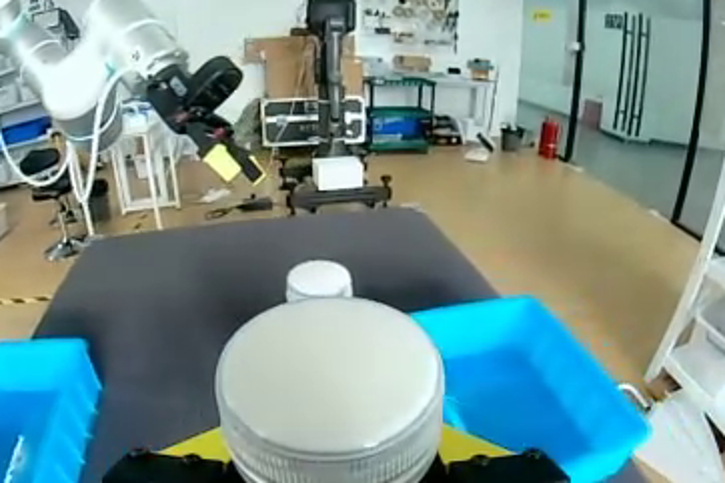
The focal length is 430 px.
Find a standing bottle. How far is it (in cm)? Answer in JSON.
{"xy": [321, 279], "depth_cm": 25.5}
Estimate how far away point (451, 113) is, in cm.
443.4
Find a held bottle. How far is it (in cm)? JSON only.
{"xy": [333, 405], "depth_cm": 7.1}
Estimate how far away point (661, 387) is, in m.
1.336
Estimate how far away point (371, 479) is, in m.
0.068
